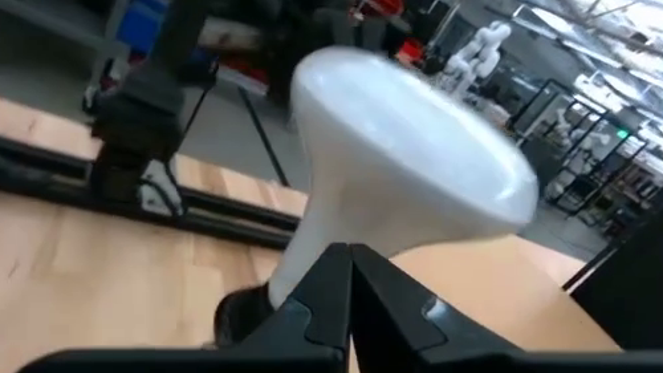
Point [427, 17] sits 4.65 metres from the camera.
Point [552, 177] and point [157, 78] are 5.46 metres apart.
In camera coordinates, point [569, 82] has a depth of 5.17 metres.
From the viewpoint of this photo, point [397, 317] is 0.07 metres away.
